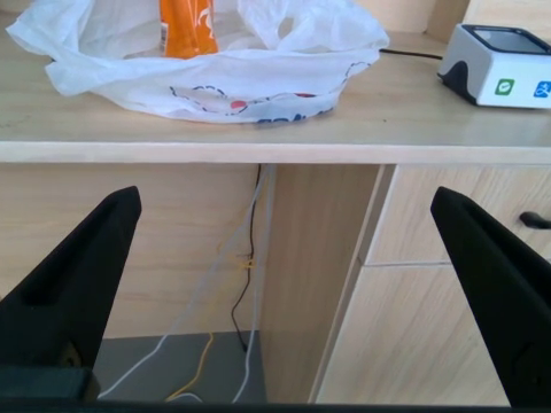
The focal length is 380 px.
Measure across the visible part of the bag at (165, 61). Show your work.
True size: about 29.5 cm
Edge pixels: (52, 61), (375, 61)
Size in pixels = 375 - 52 = 323 px
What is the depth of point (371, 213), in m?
0.40
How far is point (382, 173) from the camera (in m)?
0.37
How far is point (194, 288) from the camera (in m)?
1.09
